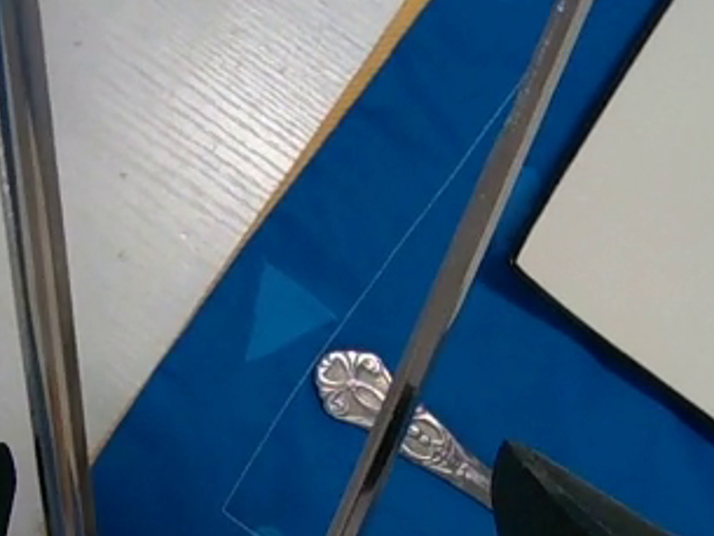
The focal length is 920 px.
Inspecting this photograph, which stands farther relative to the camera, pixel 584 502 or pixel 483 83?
pixel 483 83

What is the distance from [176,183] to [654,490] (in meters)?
0.206

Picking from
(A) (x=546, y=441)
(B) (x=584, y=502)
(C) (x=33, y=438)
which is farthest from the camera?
(A) (x=546, y=441)

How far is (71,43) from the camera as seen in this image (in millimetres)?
315

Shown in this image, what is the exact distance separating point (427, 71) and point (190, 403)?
143 millimetres

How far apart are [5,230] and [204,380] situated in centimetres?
8.5

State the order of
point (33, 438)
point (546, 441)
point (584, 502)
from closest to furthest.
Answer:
point (584, 502) → point (33, 438) → point (546, 441)

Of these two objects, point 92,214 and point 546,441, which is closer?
point 92,214

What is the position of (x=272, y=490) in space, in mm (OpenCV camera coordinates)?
(-30, 79, 317)

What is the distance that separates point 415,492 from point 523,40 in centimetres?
16.5

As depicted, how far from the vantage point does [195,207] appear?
12.59 inches

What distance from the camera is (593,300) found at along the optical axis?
32.4cm

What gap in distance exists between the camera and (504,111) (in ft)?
1.103

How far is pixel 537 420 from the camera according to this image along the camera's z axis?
1.094 feet

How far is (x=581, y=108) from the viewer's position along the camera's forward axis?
339 millimetres

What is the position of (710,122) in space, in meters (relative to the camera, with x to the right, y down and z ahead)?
(0.124, -0.050, 0.339)

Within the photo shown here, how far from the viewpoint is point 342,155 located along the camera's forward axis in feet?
1.070

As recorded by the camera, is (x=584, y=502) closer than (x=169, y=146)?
Yes

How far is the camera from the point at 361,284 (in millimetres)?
326

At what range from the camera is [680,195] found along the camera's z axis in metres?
0.335

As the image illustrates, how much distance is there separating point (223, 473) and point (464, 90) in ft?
0.523

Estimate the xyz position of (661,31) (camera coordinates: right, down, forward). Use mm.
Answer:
(105, -81, 337)

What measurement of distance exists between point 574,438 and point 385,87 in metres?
0.143
